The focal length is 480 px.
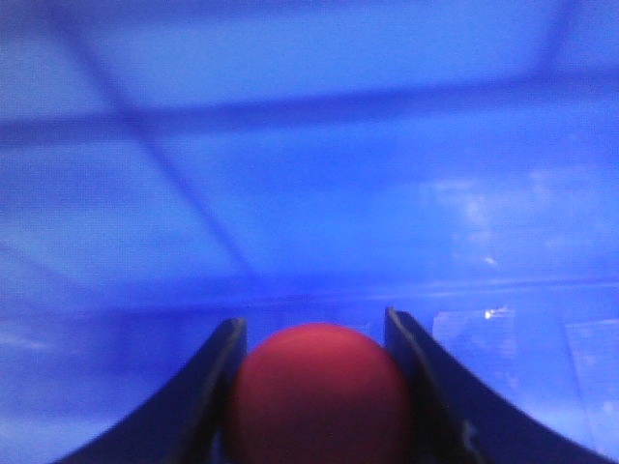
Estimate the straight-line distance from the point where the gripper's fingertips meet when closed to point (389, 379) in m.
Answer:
0.026

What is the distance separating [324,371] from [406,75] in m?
0.059

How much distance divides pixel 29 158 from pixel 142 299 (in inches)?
4.13

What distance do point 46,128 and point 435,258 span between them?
0.119m

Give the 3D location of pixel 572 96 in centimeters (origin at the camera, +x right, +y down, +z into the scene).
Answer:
(4.9, -2.3, 8.9)

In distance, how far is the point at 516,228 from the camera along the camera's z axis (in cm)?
13.9

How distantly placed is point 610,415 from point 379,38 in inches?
6.65

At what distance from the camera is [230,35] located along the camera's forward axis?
7.4cm

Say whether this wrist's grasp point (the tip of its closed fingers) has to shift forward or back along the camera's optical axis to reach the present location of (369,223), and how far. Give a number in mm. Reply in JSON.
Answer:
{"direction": "forward", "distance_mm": 19}

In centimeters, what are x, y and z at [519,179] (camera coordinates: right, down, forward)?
(5.1, -1.0, 11.4)

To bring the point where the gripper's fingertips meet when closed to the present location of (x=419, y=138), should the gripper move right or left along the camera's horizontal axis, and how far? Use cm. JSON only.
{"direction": "right", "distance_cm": 2.0}

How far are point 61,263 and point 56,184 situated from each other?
56 millimetres

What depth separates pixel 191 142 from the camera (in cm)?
9.9

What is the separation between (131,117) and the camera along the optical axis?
91 mm

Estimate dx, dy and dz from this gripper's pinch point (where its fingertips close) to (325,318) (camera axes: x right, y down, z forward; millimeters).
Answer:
(5, 8, 79)

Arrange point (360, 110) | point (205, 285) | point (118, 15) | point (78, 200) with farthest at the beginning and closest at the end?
point (205, 285), point (78, 200), point (360, 110), point (118, 15)

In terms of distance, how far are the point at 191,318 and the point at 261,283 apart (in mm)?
41

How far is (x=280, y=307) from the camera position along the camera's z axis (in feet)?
0.651

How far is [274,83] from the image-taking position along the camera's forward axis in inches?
3.29

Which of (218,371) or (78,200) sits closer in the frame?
(218,371)

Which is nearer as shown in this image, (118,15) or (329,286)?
(118,15)

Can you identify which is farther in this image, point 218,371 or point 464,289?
point 464,289

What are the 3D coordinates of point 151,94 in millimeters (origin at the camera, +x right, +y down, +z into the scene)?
(-28, -23, 85)

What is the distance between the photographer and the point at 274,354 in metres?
0.099

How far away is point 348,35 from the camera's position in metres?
0.075

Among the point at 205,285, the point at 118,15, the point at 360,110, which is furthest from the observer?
the point at 205,285

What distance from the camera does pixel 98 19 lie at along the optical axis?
7.1 centimetres
